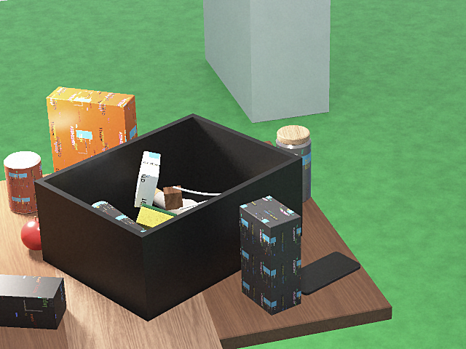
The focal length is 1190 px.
What depth does the camera see the cube @ 172,198 at? -> Estimated at 2.26 m.
Say the depth of the phone @ 326,272. -> Depth: 2.19 m.
Is the camera closer to point 227,100 than to point 191,206? (Y/N) -> N
need distance the phone @ 326,272 to the box @ 271,254 -> Roughly 0.20 m in a straight line.
how far away is the cube @ 172,198 from point 350,267 -> It comes to 0.36 m.
what is distance between point 145,142 and point 200,326 -> Around 0.45 m, point to point.
Estimate the camera's range to the box @ 271,254. -> I'd say 2.03 m.
